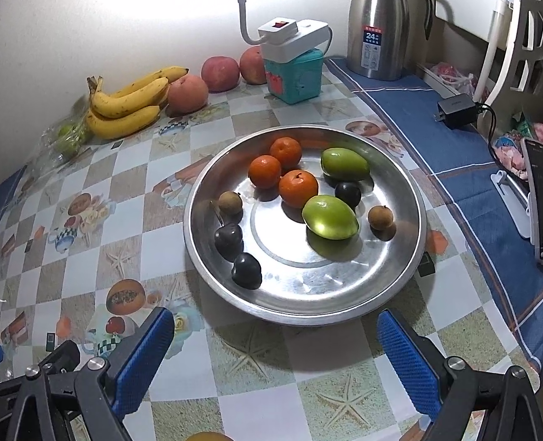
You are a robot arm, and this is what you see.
From the camera, how far is the round steel plate at (359, 302)? I need it in centimetres. No need to be exact. 19cm.
How far does the camera sit from the surface at (291, 111)? I need it in centimetres. No need to be exact. 37cm.
So how far away from us is the surface at (304, 162) in this picture? I need it in centimetres. No need to be exact. 30cm.
Can you estimate how far the round steel plate at (359, 302) is from the surface at (466, 89)? I need it in centimetres. No need to be exact. 58cm.
Depth to the surface at (250, 247), please. I need it in centimetres. No need to be exact. 25cm.
What's the depth to the surface at (466, 89)? I need it in centimetres. No need to be exact. 41cm.
Need depth of the surface at (151, 78) from the camera. I need it in centimetres. No need to be exact. 39cm.
